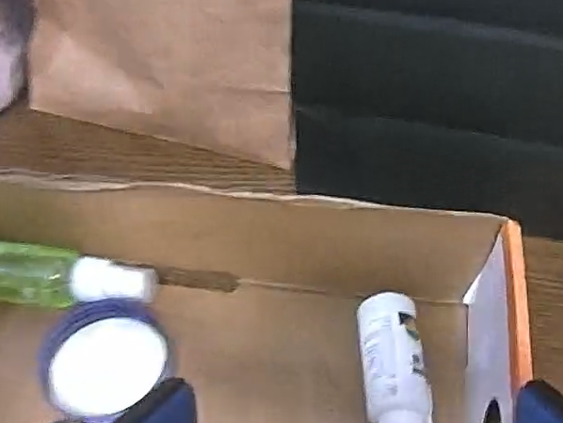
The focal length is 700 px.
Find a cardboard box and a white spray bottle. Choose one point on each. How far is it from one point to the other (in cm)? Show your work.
Cardboard box: at (263, 292), depth ≈ 36.8 cm
White spray bottle: at (399, 396), depth ≈ 30.2 cm
Gap across the image ≈ 7.9 cm
Depth gap = 36.8 - 30.2 = 6.6 cm
Total distance = √(gap across the image² + depth gap²) = √(7.9² + 6.6²) = 10.3 cm
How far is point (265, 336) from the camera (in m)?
0.35
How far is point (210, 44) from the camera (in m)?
0.39
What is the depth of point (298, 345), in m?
0.35
